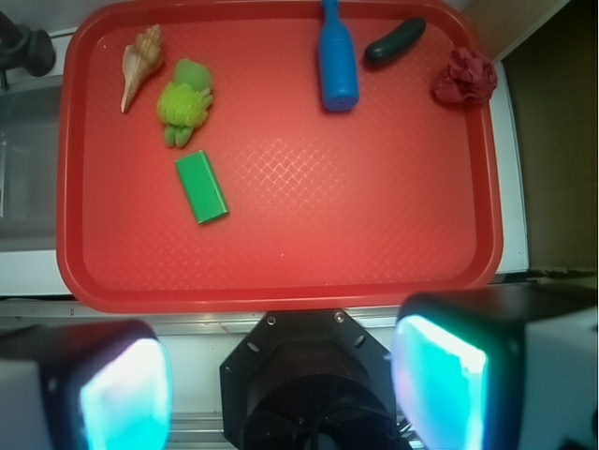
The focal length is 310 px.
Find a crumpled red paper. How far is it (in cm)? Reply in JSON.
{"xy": [463, 78], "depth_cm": 26.4}
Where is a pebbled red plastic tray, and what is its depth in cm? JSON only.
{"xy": [282, 272], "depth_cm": 28.7}
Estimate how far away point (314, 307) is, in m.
0.27
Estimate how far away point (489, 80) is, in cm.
26.2
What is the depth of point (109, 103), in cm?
29.3
